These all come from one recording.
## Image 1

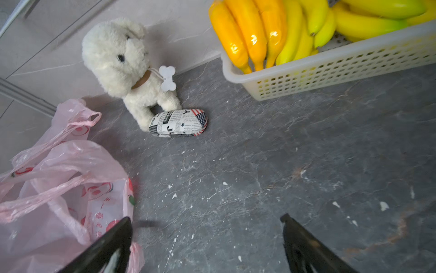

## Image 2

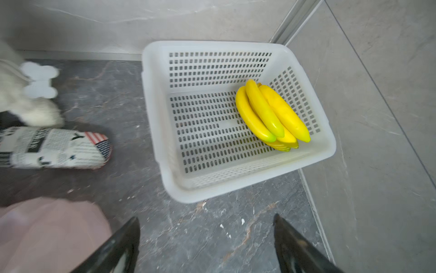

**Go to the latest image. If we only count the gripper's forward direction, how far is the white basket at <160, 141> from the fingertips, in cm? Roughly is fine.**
13

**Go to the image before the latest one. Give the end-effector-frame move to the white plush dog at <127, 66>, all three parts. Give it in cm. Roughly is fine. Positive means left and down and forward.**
(16, -7, 24)

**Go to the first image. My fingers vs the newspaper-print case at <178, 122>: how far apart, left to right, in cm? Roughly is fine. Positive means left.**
7

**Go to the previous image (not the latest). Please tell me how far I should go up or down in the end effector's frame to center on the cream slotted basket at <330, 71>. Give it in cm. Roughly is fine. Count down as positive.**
-7

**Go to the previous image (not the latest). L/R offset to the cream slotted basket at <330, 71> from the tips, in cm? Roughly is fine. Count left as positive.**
-18

